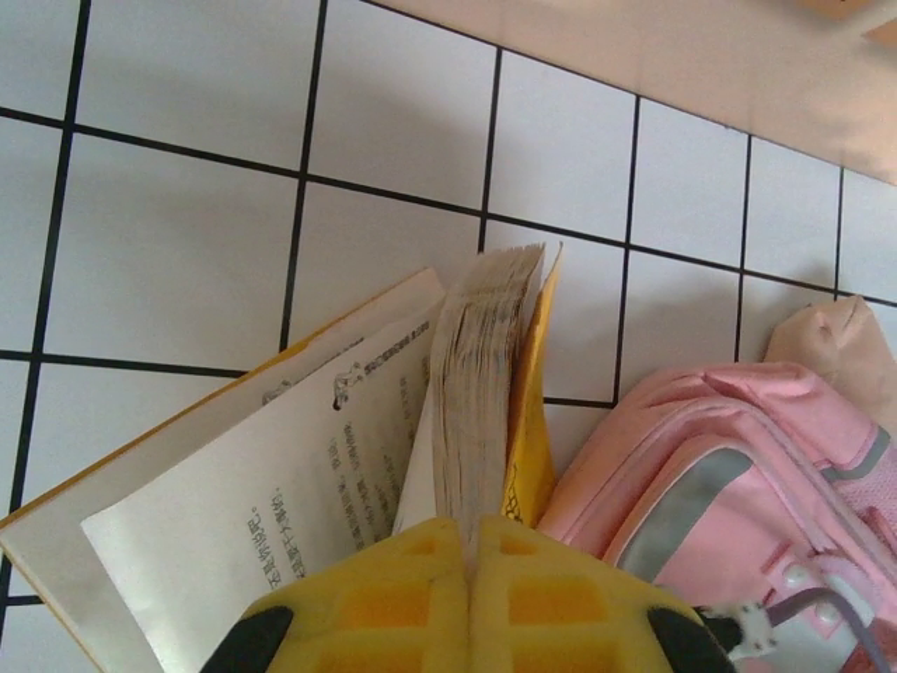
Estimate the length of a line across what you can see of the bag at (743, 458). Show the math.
Physical span ≈ 13.8 cm
Endpoints: (711, 605), (764, 364)
Span in the image = sqrt((764 - 711)^2 + (605 - 364)^2) = 247 px
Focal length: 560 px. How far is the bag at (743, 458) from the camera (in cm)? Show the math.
Depth = focal length * physical span / span in the image = 560 * 13.8 / 247 = 31.3 cm
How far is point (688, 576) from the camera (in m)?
0.287
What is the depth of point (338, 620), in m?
0.060
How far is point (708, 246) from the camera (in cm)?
37.1
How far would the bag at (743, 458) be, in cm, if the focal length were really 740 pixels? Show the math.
Depth = focal length * physical span / span in the image = 740 * 13.8 / 247 = 41.3 cm
